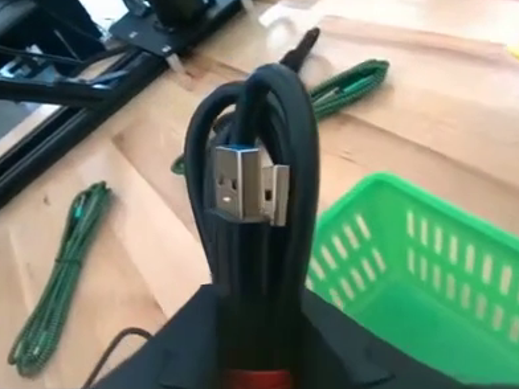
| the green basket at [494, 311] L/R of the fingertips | Right. |
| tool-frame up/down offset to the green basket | Down by 0.032m. |
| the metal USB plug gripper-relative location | Left by 0.003m; up by 0.035m; back by 0.017m. |
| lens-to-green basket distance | 0.165m. |
